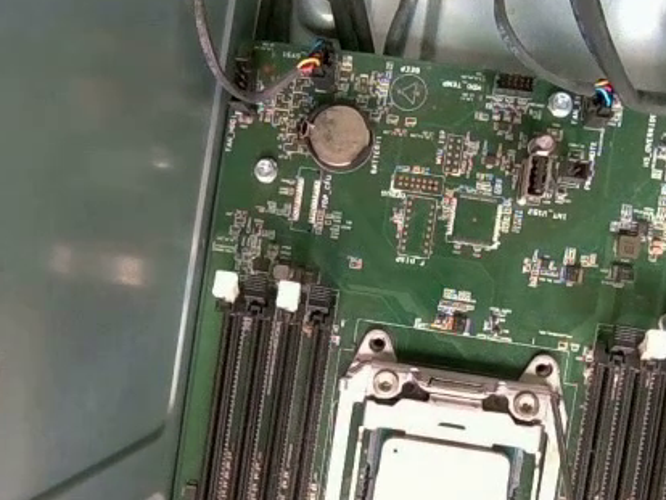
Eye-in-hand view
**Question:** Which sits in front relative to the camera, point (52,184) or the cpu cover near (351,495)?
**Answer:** point (52,184)

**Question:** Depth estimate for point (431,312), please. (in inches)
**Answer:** around 8.3 inches

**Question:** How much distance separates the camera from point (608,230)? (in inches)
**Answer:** around 8.1 inches

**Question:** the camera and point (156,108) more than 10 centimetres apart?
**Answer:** yes

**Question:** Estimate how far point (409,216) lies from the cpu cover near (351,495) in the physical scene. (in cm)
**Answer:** around 9.5 centimetres

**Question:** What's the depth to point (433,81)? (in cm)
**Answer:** around 21.6 centimetres

